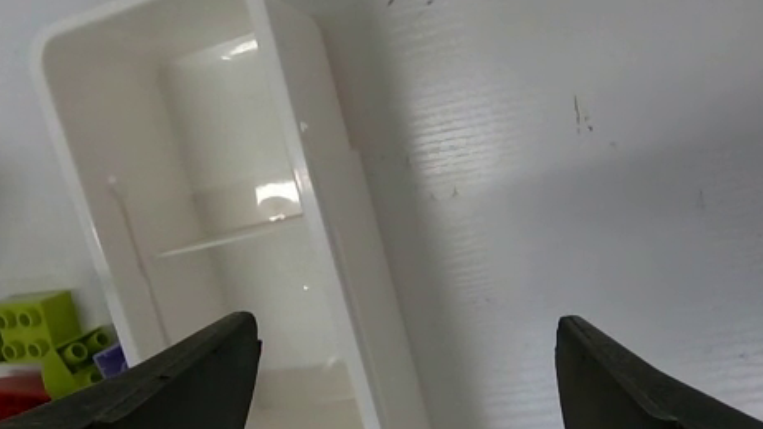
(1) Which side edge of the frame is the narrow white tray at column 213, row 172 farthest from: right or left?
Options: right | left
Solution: right
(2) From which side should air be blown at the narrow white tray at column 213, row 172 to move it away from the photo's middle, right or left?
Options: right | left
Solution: right
